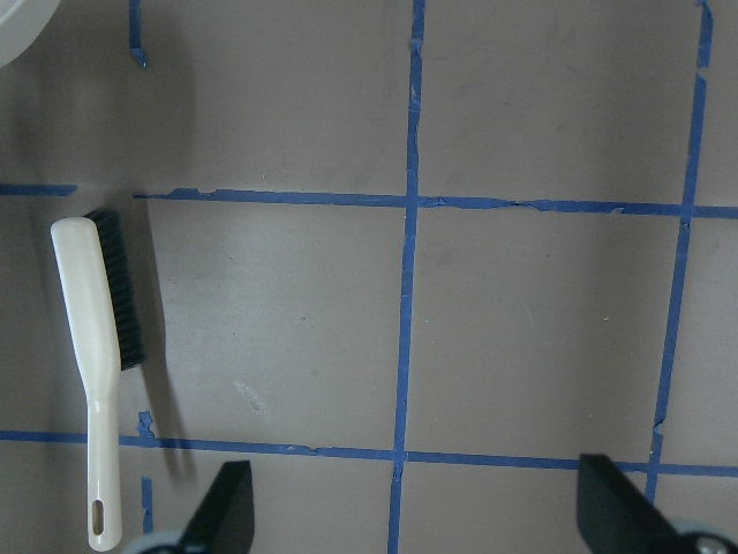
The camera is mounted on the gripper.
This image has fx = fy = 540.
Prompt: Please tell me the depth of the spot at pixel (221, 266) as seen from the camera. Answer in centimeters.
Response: 48.7cm

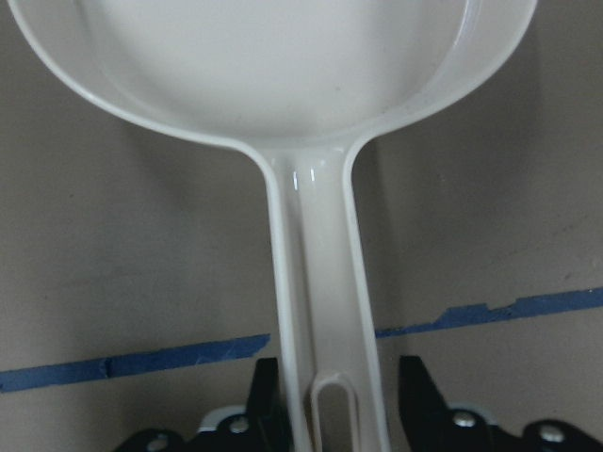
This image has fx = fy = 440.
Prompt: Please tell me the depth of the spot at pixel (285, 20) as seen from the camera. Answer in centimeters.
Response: 21.3cm

